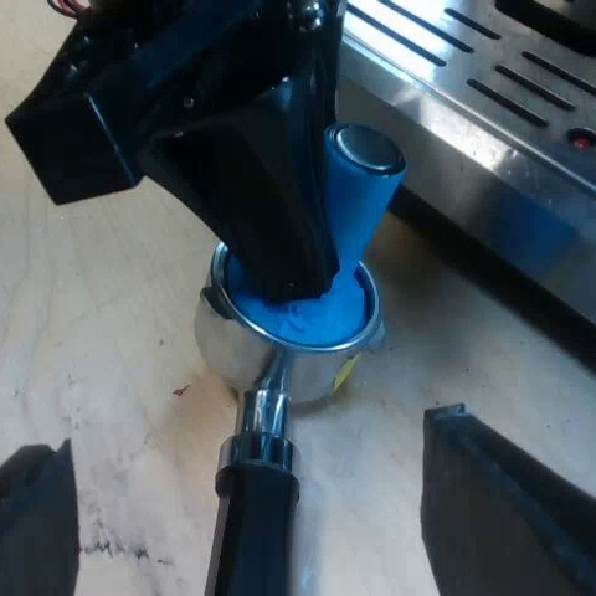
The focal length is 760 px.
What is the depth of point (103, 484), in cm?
25.0
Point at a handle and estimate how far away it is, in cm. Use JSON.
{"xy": [260, 493], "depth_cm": 21.9}
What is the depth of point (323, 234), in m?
0.215
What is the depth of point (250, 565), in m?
0.204
